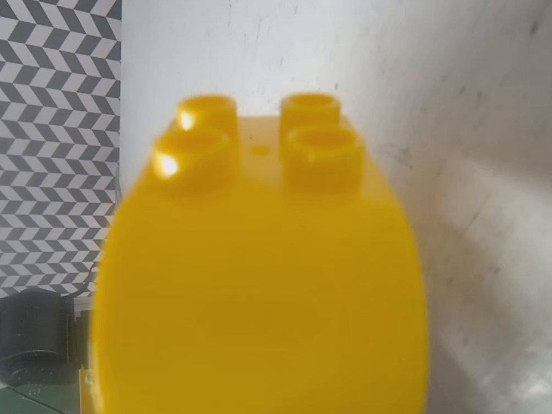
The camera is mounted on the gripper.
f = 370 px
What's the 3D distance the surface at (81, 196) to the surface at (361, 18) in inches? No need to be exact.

24 inches.

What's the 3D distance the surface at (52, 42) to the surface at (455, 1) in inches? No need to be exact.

21 inches.

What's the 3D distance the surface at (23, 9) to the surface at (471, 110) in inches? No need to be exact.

21 inches.

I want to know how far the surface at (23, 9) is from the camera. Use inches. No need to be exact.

17 inches.

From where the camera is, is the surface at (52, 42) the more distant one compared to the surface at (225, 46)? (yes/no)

Yes.

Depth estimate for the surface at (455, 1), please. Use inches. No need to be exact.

3 inches.

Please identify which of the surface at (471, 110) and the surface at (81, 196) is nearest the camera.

The surface at (471, 110).

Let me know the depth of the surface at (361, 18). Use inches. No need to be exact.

4 inches.

